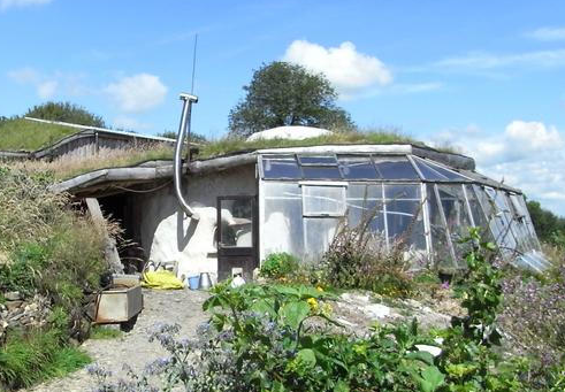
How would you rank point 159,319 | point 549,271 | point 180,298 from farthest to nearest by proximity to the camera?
point 180,298, point 159,319, point 549,271

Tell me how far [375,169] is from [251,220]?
9.86 feet

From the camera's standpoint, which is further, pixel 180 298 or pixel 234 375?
pixel 180 298

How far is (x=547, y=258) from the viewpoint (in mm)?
13992

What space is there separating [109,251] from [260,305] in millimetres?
8994

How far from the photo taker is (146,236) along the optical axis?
1675 cm

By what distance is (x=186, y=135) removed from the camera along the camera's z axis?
1588cm

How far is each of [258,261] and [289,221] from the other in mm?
1257

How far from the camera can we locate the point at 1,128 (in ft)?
101

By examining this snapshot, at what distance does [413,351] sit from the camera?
3.17m

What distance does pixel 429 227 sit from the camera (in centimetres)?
1405

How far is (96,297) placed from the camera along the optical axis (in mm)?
9583

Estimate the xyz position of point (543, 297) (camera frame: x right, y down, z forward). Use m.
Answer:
(1.78, 0.69, 4.66)

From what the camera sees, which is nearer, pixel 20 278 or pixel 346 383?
pixel 346 383

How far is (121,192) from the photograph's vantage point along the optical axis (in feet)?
56.8

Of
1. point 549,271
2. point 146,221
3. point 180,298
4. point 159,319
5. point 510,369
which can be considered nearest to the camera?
point 510,369

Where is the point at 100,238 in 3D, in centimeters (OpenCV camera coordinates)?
(-280, 66, 1053)

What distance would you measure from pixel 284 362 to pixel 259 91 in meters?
35.1

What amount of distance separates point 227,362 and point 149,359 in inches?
187

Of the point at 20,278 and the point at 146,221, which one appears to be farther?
the point at 146,221

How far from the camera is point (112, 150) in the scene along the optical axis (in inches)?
919

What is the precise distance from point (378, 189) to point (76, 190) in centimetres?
666

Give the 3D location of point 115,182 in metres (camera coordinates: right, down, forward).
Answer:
(-3.82, -0.32, 15.66)
